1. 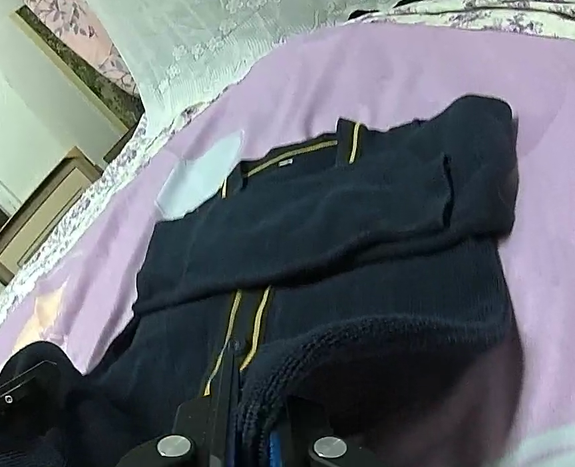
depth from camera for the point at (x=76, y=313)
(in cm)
50.8
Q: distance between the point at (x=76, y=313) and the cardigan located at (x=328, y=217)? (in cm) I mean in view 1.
40.2
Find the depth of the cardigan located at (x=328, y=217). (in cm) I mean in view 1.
30.3
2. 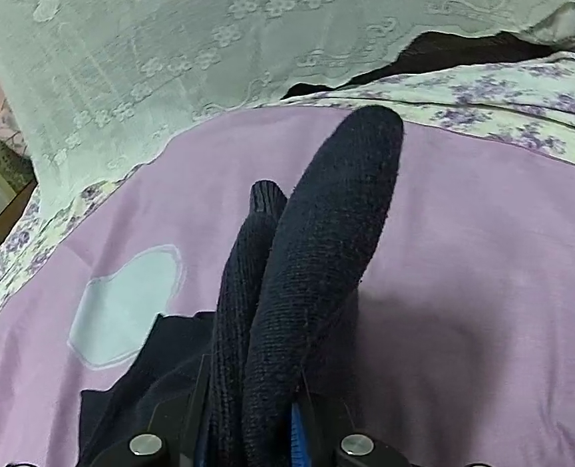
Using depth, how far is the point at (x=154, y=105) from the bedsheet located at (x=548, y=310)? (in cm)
74.0
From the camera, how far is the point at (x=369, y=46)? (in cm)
56.6
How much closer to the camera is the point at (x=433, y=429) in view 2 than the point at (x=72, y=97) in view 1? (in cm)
138.5
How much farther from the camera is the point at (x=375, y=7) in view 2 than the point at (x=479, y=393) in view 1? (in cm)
35.8
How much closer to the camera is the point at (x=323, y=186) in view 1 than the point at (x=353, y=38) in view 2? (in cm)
21.9
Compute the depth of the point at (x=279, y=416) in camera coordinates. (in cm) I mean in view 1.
9.2
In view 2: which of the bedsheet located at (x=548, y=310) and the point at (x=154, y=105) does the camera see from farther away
point at (x=154, y=105)
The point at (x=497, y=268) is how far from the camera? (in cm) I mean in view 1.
20.1
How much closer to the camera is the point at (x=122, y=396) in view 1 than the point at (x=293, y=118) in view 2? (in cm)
23.9
